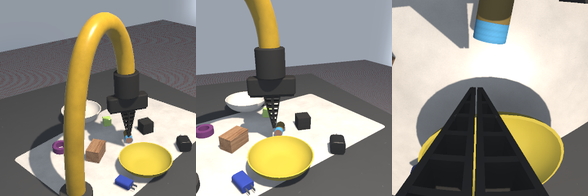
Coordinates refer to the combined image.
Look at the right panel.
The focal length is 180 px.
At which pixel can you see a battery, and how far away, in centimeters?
(495, 8), 10.8 centimeters

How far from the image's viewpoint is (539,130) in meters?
0.179

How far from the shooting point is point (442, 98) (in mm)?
170

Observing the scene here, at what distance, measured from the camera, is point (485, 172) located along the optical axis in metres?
0.055

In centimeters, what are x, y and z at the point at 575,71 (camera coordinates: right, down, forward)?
(8.9, -2.4, 16.8)

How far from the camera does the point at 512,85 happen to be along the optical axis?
0.556ft

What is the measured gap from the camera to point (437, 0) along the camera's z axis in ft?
0.402

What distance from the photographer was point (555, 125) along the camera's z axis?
8.03 inches

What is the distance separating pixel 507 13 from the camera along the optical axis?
0.113 m

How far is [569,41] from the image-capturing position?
0.150m

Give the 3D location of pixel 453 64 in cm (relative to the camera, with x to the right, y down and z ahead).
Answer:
(-3.3, -3.0, 15.3)
